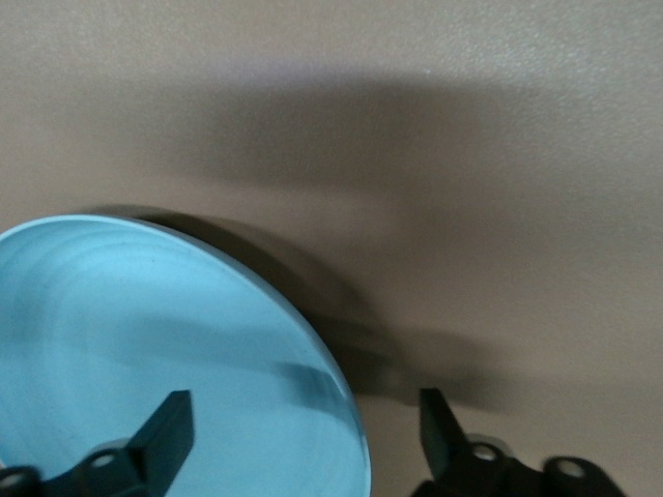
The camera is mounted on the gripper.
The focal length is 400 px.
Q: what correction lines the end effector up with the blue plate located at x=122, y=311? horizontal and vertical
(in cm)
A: left by 8.6, up by 2.9
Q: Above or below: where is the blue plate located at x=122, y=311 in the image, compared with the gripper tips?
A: above
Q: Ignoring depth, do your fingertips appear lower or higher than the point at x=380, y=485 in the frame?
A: higher
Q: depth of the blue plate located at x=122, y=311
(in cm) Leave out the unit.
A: 18.4
